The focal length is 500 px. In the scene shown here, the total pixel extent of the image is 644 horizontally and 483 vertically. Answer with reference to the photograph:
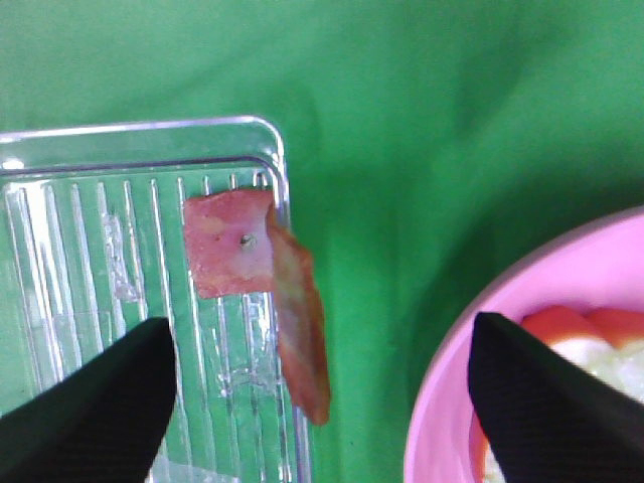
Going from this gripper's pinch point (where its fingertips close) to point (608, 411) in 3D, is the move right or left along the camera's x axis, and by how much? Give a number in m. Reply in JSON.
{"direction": "right", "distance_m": 0.044}

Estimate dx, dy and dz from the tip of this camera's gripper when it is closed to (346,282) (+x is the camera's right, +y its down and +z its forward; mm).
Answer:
(11, -6, 83)

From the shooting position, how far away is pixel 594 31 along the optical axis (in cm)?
17.8

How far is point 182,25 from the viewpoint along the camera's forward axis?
19.1cm

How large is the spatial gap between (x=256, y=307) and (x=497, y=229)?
10.3cm

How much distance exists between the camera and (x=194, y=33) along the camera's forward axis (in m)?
0.191

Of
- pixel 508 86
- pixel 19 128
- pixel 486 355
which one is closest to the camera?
pixel 486 355

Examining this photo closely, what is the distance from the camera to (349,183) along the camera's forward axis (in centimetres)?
19.6

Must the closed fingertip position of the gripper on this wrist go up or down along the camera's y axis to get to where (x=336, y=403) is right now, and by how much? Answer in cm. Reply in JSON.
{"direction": "down", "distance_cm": 4.7}

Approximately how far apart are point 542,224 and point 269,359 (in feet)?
0.406

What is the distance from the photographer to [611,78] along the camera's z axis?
18.1cm

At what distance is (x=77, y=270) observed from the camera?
0.700 ft

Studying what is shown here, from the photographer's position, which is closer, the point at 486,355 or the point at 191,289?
the point at 486,355

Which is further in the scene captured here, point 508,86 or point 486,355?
point 508,86

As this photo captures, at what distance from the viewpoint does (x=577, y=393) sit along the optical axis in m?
0.082

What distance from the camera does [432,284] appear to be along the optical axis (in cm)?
20.1

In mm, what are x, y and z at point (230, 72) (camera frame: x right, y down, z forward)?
(-34, -57, 192)

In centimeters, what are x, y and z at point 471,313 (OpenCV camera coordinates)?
(5.2, 3.2, 17.1)

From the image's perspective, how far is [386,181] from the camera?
0.195 metres

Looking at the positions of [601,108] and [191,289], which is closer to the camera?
[601,108]

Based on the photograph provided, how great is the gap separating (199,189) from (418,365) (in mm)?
116

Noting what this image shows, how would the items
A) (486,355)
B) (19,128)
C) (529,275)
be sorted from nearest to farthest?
(486,355)
(529,275)
(19,128)

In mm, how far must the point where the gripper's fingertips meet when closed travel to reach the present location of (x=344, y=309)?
86

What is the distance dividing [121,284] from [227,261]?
4.9 cm

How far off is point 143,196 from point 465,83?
0.441 feet

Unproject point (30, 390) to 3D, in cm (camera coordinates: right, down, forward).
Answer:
(-13.1, 7.8, 22.7)

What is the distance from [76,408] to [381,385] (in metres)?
0.153
